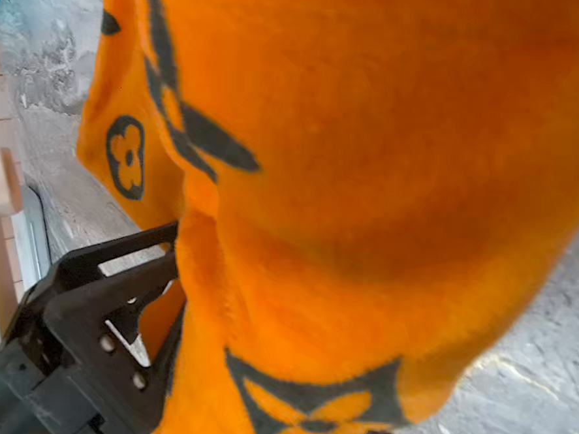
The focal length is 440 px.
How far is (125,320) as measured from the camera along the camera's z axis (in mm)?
187

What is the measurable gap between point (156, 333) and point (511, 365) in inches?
5.26

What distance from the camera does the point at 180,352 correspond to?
0.534 feet

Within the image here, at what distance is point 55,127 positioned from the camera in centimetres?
45.7

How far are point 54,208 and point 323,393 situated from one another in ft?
1.75

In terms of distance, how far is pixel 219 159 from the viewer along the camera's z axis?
0.287ft

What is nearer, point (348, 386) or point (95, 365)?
point (348, 386)

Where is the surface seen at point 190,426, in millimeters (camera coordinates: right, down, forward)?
(-38, 72, 159)

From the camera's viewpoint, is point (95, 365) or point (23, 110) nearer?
point (95, 365)

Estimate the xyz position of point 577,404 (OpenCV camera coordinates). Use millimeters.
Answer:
(81, 50, 143)

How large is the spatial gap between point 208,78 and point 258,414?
90mm

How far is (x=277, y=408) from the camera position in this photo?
0.12 meters

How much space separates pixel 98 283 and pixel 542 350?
0.16m

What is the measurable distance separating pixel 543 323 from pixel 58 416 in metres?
0.18

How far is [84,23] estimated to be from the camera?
1.096ft

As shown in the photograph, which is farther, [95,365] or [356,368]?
[95,365]

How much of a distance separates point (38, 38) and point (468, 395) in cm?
48.6

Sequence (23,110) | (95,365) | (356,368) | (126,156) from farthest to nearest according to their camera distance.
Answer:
1. (23,110)
2. (126,156)
3. (95,365)
4. (356,368)

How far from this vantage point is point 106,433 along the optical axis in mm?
171

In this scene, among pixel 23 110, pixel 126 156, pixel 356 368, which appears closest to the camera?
pixel 356 368

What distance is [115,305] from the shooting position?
176mm

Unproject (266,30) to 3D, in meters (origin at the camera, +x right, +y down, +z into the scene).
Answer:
(-0.004, -0.027, 0.067)

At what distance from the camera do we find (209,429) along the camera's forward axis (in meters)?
0.15
